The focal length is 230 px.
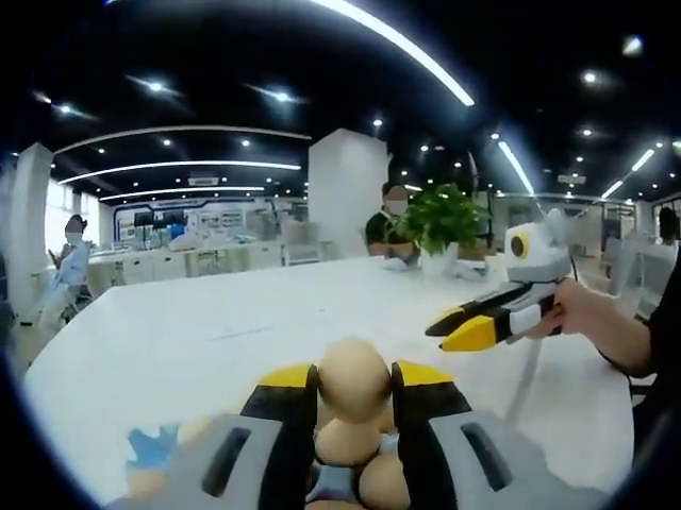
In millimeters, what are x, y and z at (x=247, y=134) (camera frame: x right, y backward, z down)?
(-1869, -3384, -2298)

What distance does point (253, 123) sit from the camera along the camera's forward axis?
3.072 m

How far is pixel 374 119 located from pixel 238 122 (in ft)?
7.385

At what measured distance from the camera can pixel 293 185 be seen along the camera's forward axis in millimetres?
5231

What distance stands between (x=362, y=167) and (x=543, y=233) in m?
3.663

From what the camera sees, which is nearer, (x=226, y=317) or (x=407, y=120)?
(x=226, y=317)

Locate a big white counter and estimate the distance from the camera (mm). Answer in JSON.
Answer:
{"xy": [245, 319], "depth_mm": 418}

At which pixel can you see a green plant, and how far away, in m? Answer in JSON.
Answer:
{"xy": [441, 218], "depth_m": 0.696}

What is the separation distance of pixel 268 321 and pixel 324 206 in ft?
11.427

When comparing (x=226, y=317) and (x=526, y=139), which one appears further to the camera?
(x=526, y=139)

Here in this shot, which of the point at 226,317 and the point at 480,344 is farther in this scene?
the point at 226,317

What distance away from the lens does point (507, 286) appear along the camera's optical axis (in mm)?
222

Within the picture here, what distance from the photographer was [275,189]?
5325 mm

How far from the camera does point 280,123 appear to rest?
3221 millimetres

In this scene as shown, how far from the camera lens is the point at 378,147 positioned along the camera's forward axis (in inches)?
144.23

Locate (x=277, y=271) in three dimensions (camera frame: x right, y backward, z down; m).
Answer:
(-0.311, -0.942, 0.052)

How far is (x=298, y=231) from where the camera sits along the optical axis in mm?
2913

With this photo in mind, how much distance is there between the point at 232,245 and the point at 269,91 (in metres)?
2.204

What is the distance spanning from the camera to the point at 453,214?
2.267 feet

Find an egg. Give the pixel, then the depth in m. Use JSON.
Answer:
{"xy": [354, 380], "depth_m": 0.096}
